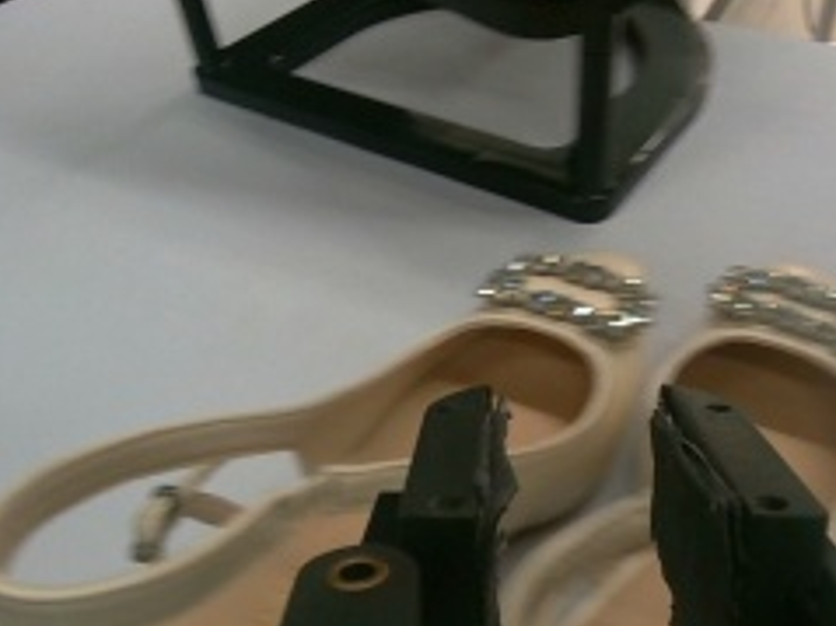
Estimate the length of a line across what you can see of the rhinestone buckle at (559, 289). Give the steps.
True size ≈ 5.7 cm
Edges: (494, 270), (652, 316)
Apparent size = sqrt((652 - 494)^2 + (316 - 270)^2) = 165 px
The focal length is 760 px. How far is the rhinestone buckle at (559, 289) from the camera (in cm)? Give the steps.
Distance = focal length * true size / apparent size = 760 * 5.7 / 165 = 26.3 cm
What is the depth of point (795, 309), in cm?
24.7
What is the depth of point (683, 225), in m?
0.347
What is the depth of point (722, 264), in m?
0.329
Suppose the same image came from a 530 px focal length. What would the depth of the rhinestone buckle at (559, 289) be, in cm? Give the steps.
Distance = focal length * true size / apparent size = 530 * 5.7 / 165 = 18.3 cm
